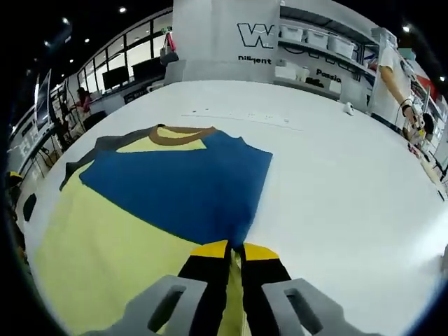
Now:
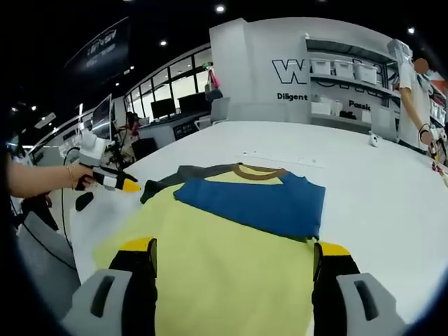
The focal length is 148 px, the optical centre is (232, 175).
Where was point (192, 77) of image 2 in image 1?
[148, 42]
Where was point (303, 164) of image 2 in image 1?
[271, 125]
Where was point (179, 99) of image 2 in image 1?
[133, 67]
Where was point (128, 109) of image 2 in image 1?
[81, 85]
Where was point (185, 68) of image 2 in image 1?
[143, 35]
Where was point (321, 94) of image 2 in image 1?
[287, 59]
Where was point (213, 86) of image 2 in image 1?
[169, 49]
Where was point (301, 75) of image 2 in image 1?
[267, 39]
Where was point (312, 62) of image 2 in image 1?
[282, 28]
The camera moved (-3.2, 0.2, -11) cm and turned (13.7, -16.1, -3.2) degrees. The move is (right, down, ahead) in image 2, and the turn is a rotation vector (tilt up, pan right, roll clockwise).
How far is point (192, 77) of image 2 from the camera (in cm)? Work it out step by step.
In image 1: (148, 42)
Lens distortion: too large to triangulate
Depth by eye ≈ 313.7 cm
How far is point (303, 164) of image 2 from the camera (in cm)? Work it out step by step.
In image 1: (271, 125)
Lens distortion: too large to triangulate
Depth by eye ≈ 39.1 cm
